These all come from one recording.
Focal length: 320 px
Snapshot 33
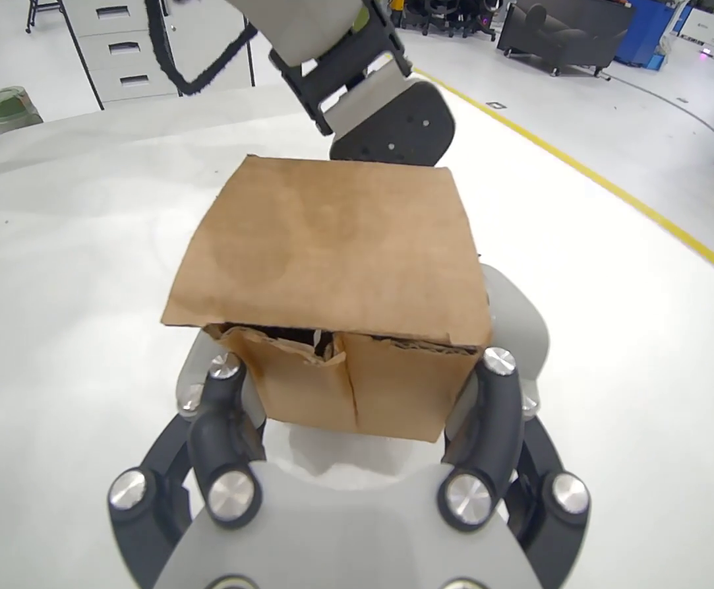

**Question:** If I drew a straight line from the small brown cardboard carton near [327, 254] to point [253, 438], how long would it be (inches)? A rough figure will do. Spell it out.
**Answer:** Two inches.

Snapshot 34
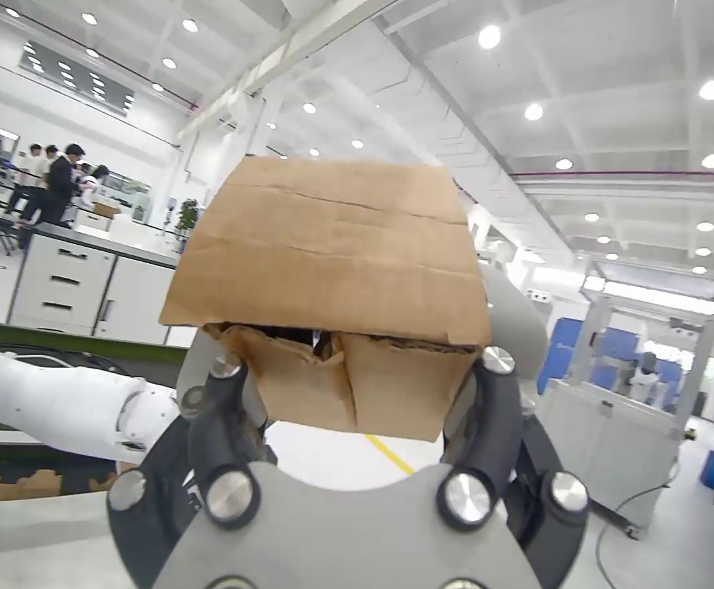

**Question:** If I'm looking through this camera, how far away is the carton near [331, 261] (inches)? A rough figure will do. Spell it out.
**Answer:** Three inches.

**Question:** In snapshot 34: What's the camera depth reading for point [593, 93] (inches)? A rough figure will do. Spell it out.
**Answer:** One hundred sixty-three inches.

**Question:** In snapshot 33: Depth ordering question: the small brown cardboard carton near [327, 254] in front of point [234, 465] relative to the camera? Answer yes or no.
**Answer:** No.

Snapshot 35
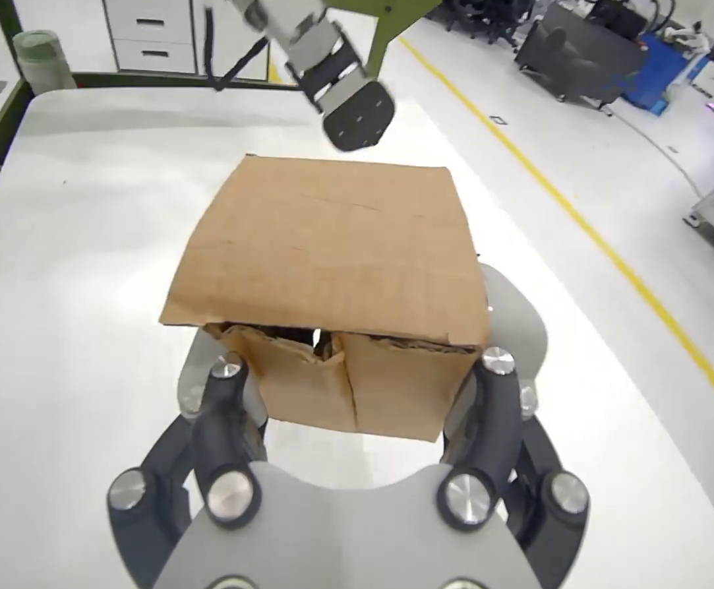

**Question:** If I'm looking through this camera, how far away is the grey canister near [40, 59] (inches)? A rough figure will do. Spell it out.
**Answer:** Twenty inches.

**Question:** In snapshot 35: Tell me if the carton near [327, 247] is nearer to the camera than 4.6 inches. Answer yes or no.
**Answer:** Yes.

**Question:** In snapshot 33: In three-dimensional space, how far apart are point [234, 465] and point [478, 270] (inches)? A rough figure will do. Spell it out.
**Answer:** Three inches.

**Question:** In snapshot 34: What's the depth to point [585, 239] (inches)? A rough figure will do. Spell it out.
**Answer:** Two hundred ninety-eight inches.

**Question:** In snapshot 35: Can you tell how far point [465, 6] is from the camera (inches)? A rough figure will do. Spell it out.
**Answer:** One hundred thirty-four inches.

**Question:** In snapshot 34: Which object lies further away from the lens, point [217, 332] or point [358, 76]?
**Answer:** Point [358, 76].

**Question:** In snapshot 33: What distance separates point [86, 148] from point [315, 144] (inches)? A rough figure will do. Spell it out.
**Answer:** Ten inches.

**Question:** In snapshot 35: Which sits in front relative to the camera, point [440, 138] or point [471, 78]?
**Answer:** Point [440, 138].

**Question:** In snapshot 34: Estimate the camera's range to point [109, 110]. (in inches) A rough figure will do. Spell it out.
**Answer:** Two hundred forty-four inches.

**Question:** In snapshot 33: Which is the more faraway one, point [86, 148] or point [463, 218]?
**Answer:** Point [86, 148].

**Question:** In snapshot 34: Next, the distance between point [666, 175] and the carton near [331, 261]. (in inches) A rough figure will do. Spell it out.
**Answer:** Two hundred eighty-nine inches.

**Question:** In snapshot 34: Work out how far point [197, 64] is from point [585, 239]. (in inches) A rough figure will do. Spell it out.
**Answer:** Three hundred eighty-seven inches.

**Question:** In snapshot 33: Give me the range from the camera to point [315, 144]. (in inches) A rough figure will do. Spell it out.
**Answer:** Thirteen inches.

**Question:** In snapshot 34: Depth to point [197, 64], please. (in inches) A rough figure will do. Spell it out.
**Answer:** Two hundred forty-two inches.

